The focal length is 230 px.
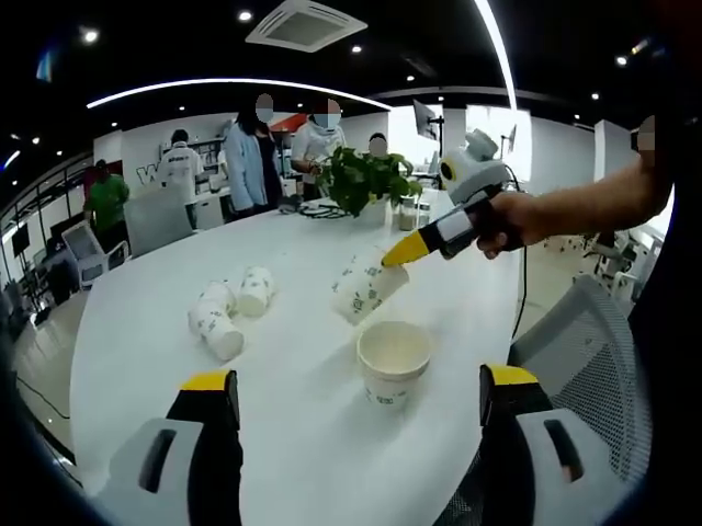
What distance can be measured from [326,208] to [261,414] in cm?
105.1

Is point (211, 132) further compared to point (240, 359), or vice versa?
point (211, 132)

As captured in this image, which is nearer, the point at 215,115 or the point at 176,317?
the point at 176,317

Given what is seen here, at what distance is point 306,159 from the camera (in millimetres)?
1514

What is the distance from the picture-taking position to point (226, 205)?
265.6cm

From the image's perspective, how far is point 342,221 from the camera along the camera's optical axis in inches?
37.48

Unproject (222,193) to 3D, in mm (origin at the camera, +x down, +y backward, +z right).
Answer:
(-883, -2514, -1722)

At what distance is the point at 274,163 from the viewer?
4.910ft

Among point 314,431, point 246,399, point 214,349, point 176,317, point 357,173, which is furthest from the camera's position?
point 357,173

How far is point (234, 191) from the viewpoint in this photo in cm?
133.1

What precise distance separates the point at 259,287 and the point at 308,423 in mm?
256

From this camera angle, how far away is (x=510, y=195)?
0.699 feet

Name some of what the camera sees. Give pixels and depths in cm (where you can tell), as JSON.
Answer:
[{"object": "table", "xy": [285, 438], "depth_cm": 19.6}, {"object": "potted plant", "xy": [370, 178], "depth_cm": 75.5}, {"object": "upright cup", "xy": [394, 363]}]

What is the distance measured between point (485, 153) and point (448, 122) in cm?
619.4

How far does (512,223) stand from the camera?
8.62 inches

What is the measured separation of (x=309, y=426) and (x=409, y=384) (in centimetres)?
13.1

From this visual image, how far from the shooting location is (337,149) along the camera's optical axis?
2.818 ft

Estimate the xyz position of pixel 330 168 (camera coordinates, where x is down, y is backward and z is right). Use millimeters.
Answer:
(-344, -795, -95)
